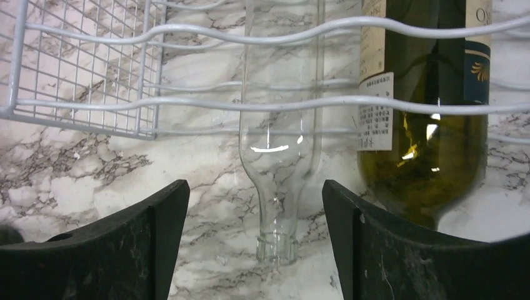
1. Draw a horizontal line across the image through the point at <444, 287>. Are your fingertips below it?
Nope
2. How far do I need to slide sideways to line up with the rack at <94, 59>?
Left 18 cm
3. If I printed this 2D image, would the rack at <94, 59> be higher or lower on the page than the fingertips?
Higher
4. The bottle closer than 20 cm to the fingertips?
Yep
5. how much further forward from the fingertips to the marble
8 cm
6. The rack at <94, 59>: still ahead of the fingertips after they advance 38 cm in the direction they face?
Nope
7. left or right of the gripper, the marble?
Left
